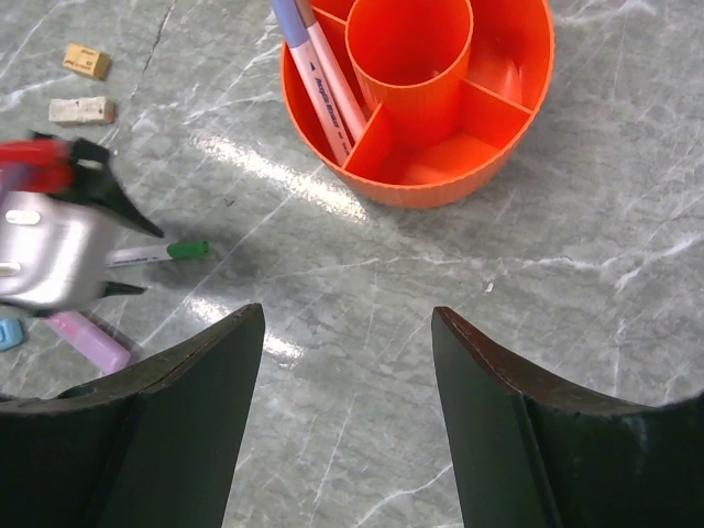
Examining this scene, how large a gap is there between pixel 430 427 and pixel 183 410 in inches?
10.19

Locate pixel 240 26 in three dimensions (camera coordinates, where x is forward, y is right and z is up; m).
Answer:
(0.358, -0.100, 0.196)

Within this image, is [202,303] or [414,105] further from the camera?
[202,303]

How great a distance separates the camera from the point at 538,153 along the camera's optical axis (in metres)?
0.311

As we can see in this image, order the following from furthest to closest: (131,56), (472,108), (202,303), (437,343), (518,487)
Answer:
(131,56) → (202,303) → (472,108) → (437,343) → (518,487)

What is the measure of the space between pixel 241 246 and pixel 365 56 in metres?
0.176

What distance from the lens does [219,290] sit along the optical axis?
345 mm

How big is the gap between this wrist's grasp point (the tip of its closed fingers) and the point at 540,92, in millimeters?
163

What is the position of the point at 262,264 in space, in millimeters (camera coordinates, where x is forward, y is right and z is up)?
(340, -77, -2)

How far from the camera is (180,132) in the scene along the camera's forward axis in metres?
0.360

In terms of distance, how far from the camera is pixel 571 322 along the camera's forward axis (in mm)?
299

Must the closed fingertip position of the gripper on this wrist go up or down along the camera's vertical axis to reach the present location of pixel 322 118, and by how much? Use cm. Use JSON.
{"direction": "up", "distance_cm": 10.5}

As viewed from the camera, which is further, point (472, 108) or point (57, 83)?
point (57, 83)

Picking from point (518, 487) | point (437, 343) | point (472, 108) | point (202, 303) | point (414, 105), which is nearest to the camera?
point (518, 487)

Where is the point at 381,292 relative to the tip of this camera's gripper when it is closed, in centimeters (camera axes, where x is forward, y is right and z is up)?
(17.4, 2.1, -0.4)

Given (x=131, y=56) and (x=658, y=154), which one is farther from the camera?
(x=131, y=56)

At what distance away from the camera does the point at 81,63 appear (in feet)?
1.206

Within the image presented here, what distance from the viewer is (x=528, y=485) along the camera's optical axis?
0.062 meters

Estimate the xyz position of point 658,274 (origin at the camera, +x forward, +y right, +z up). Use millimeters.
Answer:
(292, 204, -8)

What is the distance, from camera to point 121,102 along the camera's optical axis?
0.372 meters

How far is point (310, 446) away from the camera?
0.324 m

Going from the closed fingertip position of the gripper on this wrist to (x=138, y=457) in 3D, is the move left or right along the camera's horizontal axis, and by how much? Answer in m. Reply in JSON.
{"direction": "left", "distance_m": 0.030}

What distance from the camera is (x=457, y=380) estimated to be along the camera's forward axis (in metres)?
0.107

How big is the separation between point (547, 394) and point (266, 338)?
11.21 inches

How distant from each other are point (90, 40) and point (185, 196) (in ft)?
0.576

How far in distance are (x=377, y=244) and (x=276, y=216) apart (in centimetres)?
8.4

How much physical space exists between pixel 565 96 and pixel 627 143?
0.054 m
